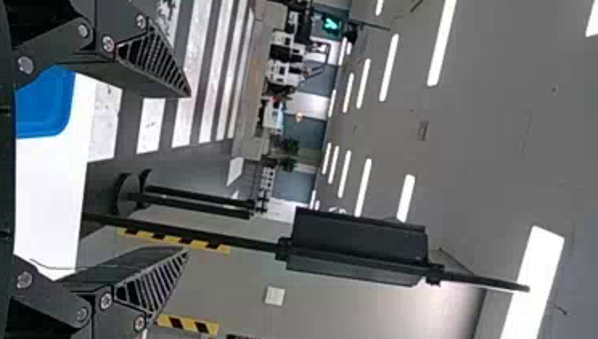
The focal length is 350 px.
Seen from the camera, the spot at pixel (497, 193) lies at a depth of 2.60 m.
Taking the spot at pixel (77, 97) as the reference, the spot at pixel (421, 77) is farther away by 4.25 m.
The z-distance from the camera to the spot at pixel (176, 219) is 2.64 m.
Depth-wise, of the spot at pixel (267, 188) and the spot at pixel (280, 232), the nearer is the spot at pixel (280, 232).
The camera sees the spot at pixel (595, 31) at a depth of 1.95 m.
Going straight from the spot at pixel (421, 77) to the spot at pixel (176, 219) covers 3.76 m.
